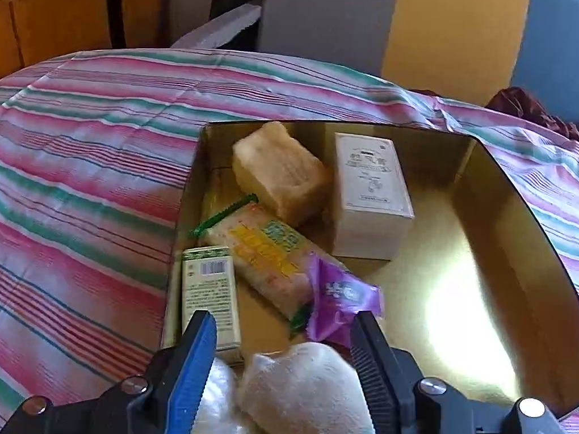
Of the purple sachet and the gold tin box at pixel (540, 239), the one nearer the lens is the purple sachet.
As for the white rolled cloth and the green-white carton, the farther away is the green-white carton.
The camera sees the cracker packet at a depth of 232 mm.
Measured in 3D, the distance from the white box at pixel (370, 193) to the white rolled cloth at pixel (313, 403) is 149 mm.
The Euclidean distance from the gold tin box at pixel (540, 239) to the cracker packet at pixel (268, 256) measures 218 mm.
